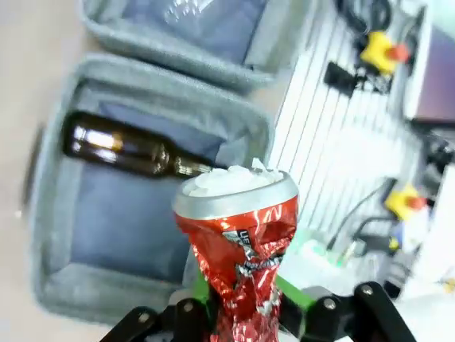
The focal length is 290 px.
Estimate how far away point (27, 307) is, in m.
0.326
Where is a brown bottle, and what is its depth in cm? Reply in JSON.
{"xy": [100, 139], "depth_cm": 26.0}
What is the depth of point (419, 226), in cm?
62.0
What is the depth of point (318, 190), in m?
0.582
